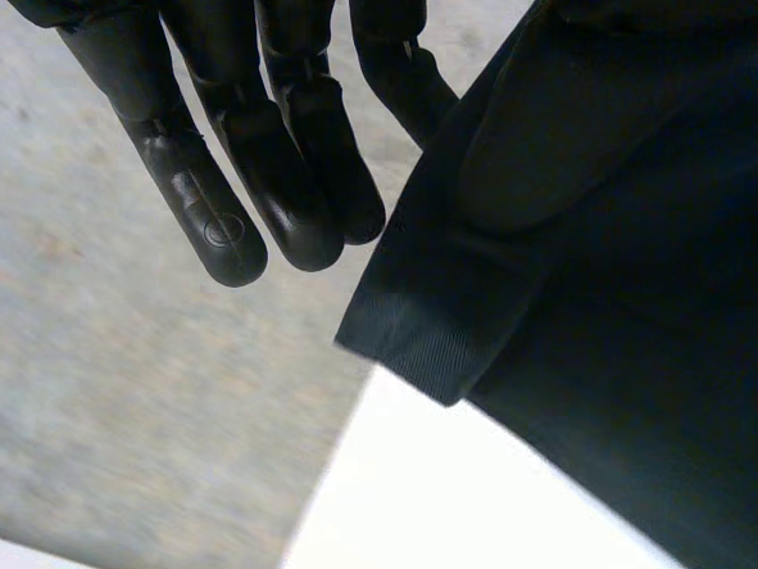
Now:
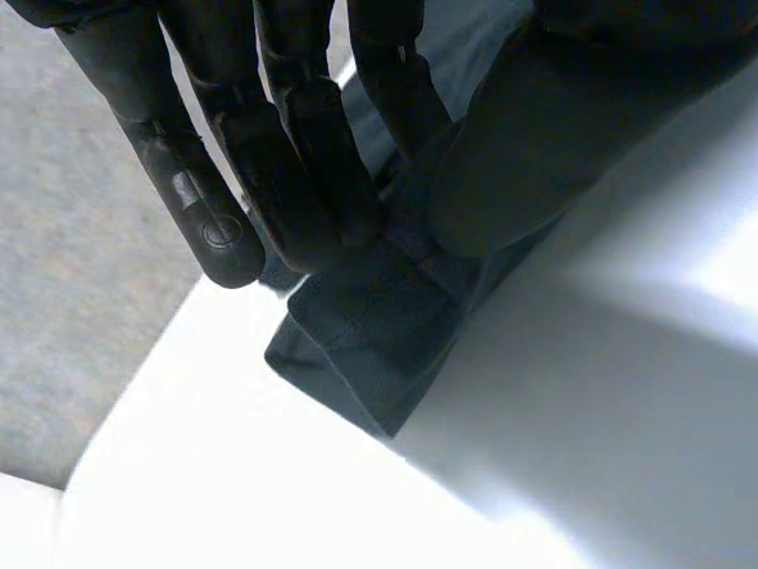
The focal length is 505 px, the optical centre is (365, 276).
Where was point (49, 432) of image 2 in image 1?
[244, 553]
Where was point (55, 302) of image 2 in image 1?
[237, 419]
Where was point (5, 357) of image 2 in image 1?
[199, 480]
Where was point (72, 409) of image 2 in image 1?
[262, 526]
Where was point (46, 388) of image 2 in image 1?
[238, 508]
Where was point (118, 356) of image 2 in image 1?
[300, 467]
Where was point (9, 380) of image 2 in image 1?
[204, 503]
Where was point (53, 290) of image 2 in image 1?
[234, 408]
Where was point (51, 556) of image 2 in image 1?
out of view
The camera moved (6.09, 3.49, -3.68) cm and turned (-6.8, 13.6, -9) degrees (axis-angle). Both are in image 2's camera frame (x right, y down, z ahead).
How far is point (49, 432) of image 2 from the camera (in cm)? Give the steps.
In image 1: (244, 553)
Lens distortion: small
Without the rotation = (244, 553) rotated by (6.8, -13.6, 9) degrees = (78, 470)
Parallax in y = 470 - 432 = 38 px
Pixels from centre = 470 - 276 = 194 px
Depth = (focal length · move down - pixels from centre · move ahead) / parallax = (505 · 3.49 - 194 · (-3.68)) / 38 = (1762.45 - (-713.92)) / 38 = 2476.37 / 38 = 65.2 cm
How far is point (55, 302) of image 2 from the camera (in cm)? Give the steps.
In image 1: (237, 419)
Lens distortion: small
Without the rotation = (237, 419) rotated by (6.8, -13.6, 9) degrees = (86, 334)
Parallax in y = 334 - 302 = 32 px
Pixels from centre = 334 - 276 = 58 px
Depth = (focal length · move down - pixels from centre · move ahead) / parallax = (505 · 3.49 - 58 · (-3.68)) / 32 = (1762.45 - (-213.44)) / 32 = 1975.89 / 32 = 61.7 cm
